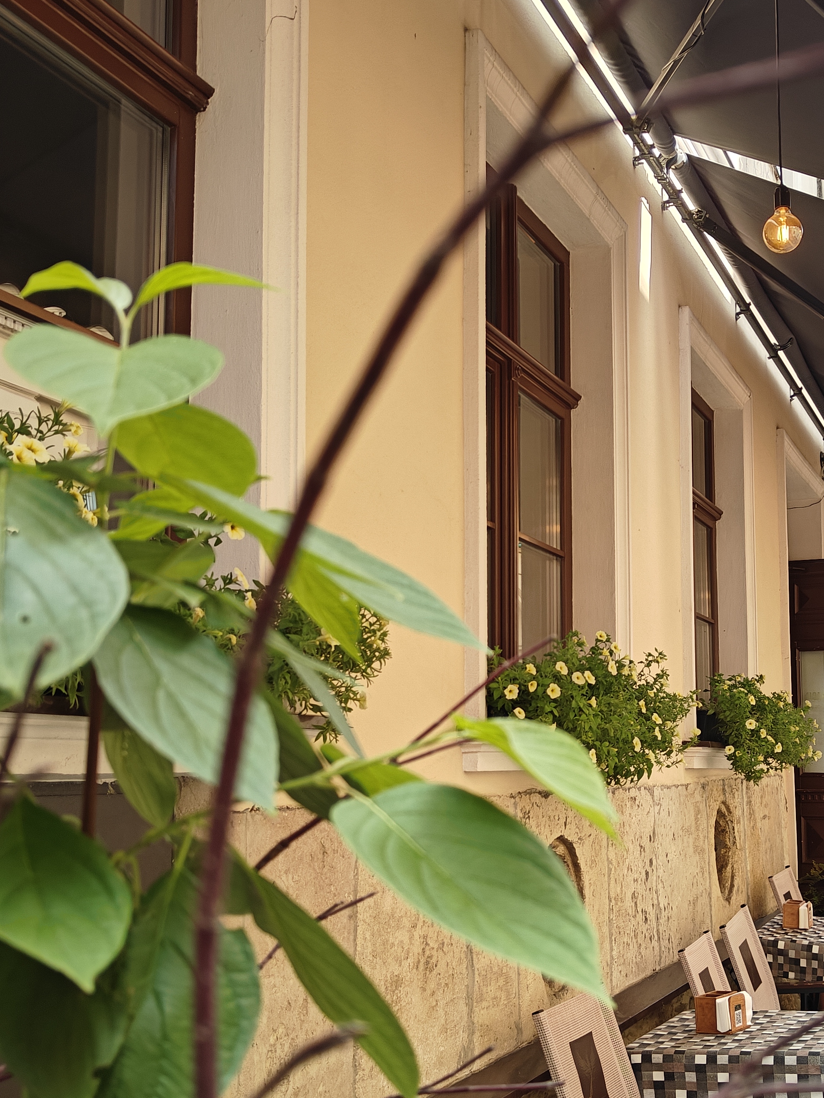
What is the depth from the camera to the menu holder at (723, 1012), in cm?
403.5
